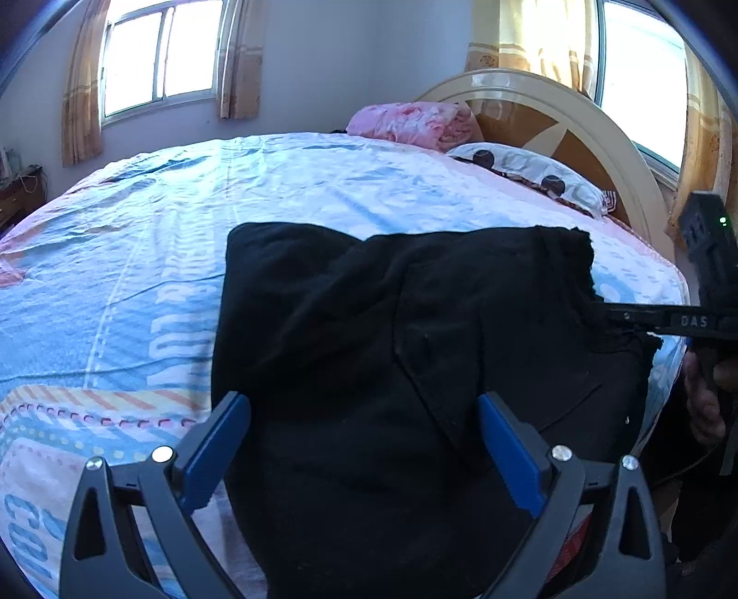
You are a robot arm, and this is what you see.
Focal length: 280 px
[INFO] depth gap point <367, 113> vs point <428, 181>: 64.4 centimeters
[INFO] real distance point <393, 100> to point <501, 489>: 223.4 centimeters
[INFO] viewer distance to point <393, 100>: 161.0 centimeters
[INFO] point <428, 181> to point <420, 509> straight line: 54.6 centimeters
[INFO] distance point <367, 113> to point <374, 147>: 61.8 centimeters
